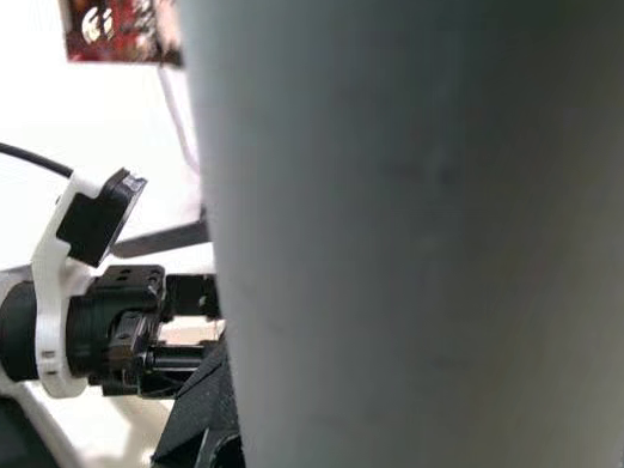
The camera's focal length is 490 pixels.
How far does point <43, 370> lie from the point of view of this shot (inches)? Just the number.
9.5

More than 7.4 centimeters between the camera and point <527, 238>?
No

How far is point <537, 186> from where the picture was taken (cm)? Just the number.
3.7

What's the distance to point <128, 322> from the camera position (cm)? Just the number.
24.6

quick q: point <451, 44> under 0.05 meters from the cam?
Yes

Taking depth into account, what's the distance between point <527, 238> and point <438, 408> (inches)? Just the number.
0.8

